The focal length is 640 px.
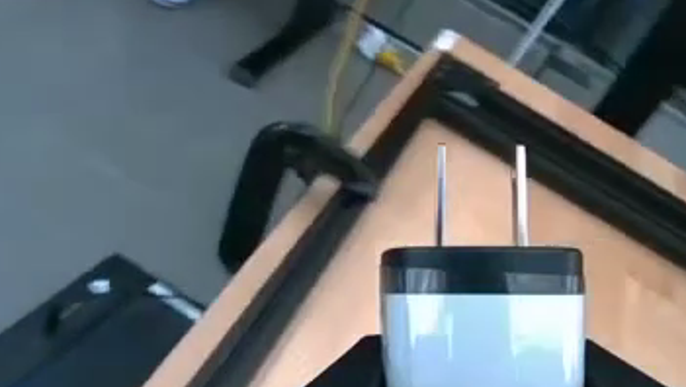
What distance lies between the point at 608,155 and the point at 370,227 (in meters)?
0.282

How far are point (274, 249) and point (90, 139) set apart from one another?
4.406 feet

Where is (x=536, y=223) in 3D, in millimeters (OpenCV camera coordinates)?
(146, 23, 465)

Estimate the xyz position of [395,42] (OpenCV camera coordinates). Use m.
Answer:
(0.204, -0.558, 2.406)

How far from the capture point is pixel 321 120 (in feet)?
6.367

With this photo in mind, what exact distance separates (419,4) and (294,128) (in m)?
2.530

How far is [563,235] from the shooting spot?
46.8 cm

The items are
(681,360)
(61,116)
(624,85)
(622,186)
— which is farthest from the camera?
(61,116)

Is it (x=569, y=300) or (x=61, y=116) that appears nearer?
(x=569, y=300)

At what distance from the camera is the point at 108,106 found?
65.33 inches

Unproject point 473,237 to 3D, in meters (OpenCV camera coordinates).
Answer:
(0.090, 0.030, 0.425)

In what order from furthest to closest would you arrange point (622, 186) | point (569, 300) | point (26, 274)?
point (26, 274) → point (622, 186) → point (569, 300)

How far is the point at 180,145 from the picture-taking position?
1.648 m

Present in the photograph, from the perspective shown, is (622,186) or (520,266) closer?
(520,266)

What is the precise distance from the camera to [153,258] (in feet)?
4.509

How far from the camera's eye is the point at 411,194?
1.420 feet

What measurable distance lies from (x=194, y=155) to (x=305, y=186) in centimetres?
130.3

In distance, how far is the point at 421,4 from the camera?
2.776 metres

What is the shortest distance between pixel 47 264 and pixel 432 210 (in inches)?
42.04

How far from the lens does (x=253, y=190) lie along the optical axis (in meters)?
0.399

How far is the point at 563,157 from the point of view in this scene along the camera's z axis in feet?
1.747

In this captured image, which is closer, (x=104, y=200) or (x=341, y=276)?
(x=341, y=276)

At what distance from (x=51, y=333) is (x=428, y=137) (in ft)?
1.390
